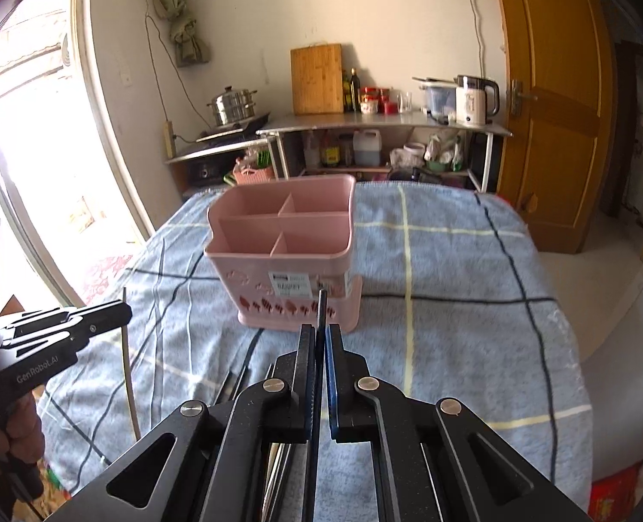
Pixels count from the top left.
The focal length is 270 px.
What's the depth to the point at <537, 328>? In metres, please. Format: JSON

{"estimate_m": 0.228}

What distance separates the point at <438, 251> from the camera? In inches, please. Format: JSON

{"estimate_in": 14.3}

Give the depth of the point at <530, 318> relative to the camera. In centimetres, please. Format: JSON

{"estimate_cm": 24.1}

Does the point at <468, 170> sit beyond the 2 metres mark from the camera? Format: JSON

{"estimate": false}

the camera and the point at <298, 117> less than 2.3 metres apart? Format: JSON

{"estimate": true}

